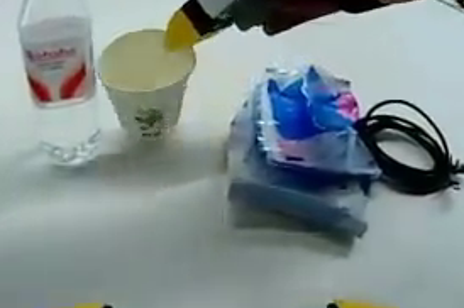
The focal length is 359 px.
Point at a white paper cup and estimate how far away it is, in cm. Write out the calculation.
Pixel: (148, 83)
Endpoints: (126, 128), (157, 30)
Apparent size = √((157 − 126)² + (128 − 30)²) = 103 px
Physical size ≈ 8.5 cm
Distance = focal length × physical size / apparent size = 359 × 8.5 / 103 = 29.6 cm
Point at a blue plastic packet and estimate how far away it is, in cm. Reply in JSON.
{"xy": [304, 146], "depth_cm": 27.6}
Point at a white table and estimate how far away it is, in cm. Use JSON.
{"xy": [175, 257], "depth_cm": 22.1}
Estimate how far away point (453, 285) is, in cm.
20.9
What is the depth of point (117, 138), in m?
0.315
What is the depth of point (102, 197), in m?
0.256
